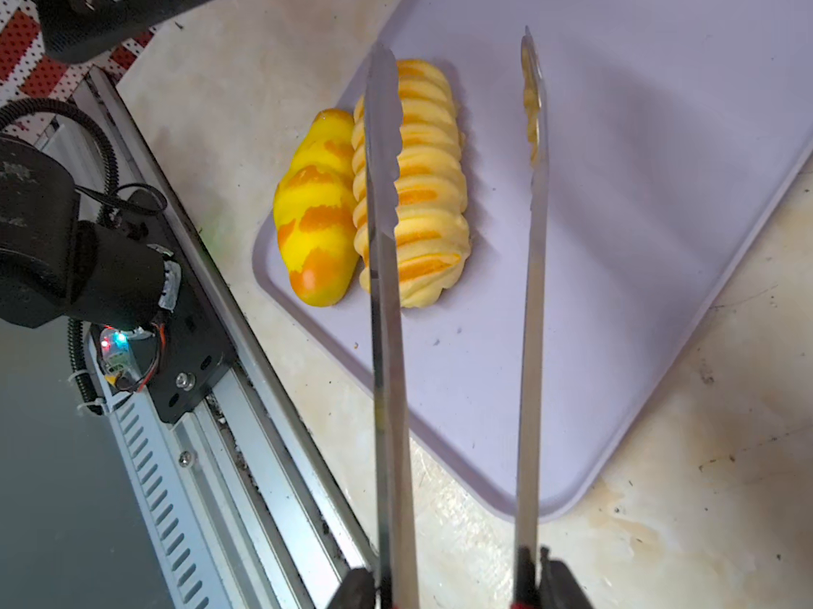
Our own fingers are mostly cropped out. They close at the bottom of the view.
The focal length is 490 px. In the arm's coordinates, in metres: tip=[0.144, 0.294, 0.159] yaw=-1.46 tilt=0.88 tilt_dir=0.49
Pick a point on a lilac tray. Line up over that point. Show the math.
Lilac tray: at (709, 20)
Spot straight below the gripper: (451, 606)
Offset right in the image ~ 0.088 m
Offset up in the image ~ 0.241 m
Image right, in the arm's axes = (cos(yaw), sin(yaw)) = (cos(-1.46), sin(-1.46)) = (0.111, -0.994)
Image up, in the arm's axes = (-sin(yaw), cos(yaw)) = (0.994, 0.111)
Move = offset right * image right + offset up * image up = 0.088 * (0.111, -0.994) + 0.241 * (0.994, 0.111) = (0.249, -0.061) m
Target = tip + move = (0.144, 0.294) + (0.249, -0.061) = (0.393, 0.233) m
Distance to move = sqrt(0.249**2 + (-0.061)**2) = 0.256 m
Lined up before the move (within 0.02 m)? 0.256 >= 0.02, so no
